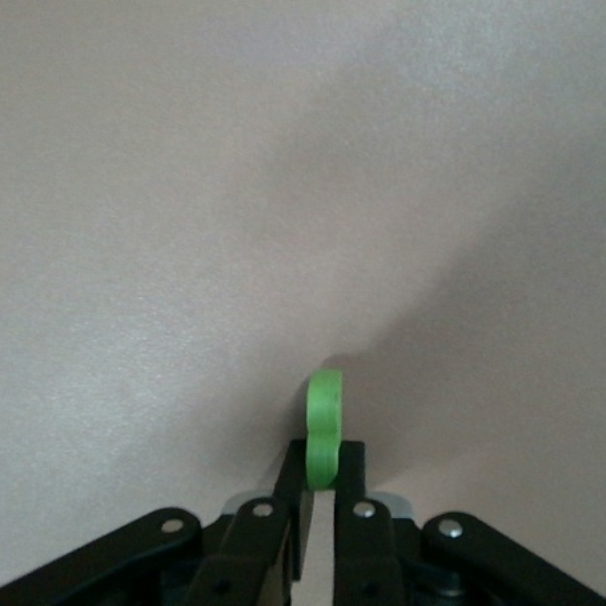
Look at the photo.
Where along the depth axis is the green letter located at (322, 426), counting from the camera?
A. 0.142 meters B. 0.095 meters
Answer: A. 0.142 meters
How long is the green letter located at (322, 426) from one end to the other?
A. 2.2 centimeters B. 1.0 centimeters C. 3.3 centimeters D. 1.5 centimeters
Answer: C. 3.3 centimeters
